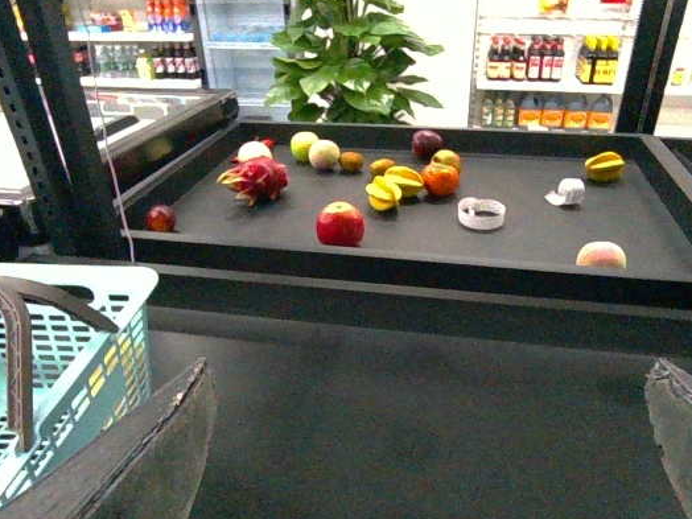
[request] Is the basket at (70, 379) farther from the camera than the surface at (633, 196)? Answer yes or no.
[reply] No.
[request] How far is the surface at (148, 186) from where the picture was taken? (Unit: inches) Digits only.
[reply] 45.5
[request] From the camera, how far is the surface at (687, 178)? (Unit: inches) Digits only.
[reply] 41.1
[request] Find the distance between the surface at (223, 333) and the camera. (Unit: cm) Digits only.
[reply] 80.9
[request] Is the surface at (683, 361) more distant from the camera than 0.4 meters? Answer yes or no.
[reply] Yes.
